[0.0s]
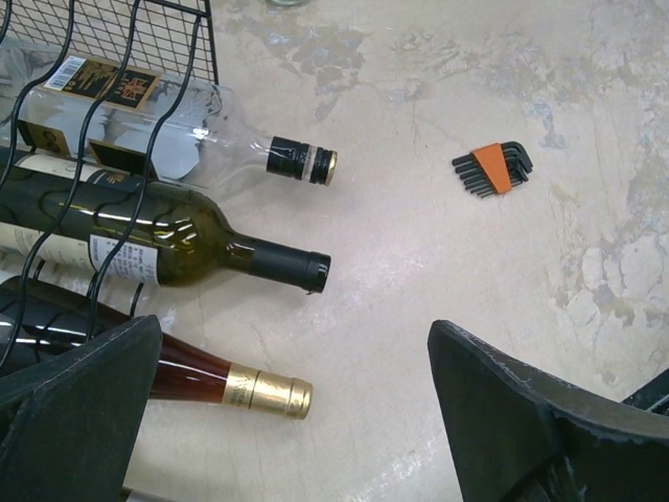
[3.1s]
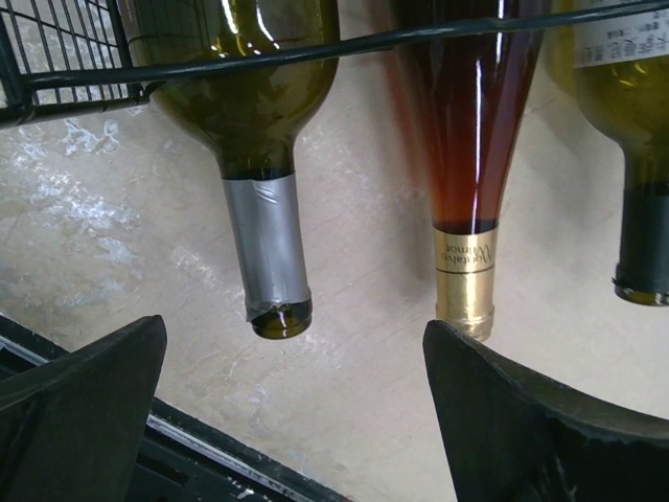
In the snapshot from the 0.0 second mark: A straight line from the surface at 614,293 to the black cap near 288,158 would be thirty-five centimetres long.
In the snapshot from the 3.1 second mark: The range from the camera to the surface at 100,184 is twenty-one centimetres.
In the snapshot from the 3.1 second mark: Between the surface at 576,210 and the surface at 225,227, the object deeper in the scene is the surface at 576,210.
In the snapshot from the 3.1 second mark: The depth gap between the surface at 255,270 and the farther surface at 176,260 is five centimetres.
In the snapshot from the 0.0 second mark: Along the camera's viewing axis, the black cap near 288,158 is thirty-five centimetres out.
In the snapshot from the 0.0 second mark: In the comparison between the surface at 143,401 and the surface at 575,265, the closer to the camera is the surface at 143,401.
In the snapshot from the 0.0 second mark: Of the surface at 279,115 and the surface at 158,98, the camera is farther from the surface at 279,115.
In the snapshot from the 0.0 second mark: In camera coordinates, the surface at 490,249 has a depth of forty-four centimetres.
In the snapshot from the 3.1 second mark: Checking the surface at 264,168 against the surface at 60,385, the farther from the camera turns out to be the surface at 264,168.
